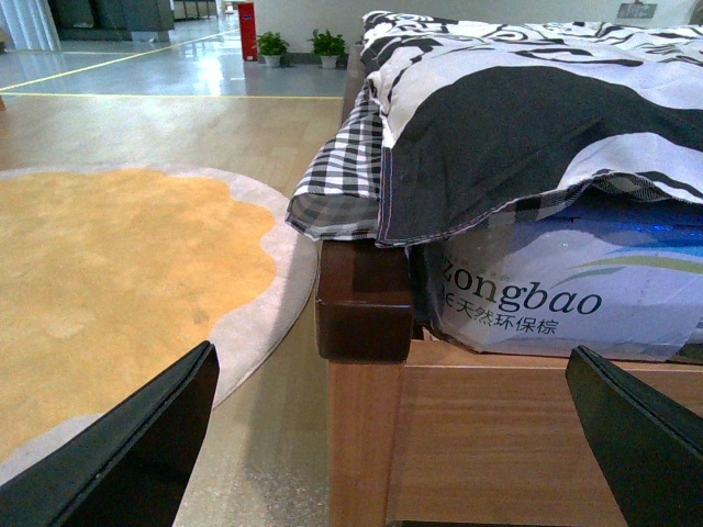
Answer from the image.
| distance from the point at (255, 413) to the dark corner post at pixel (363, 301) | 53.7 cm |
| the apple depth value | No apple in view |
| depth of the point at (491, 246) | 22.0 cm |
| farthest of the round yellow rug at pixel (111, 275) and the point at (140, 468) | The round yellow rug at pixel (111, 275) |
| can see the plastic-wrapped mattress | Yes |
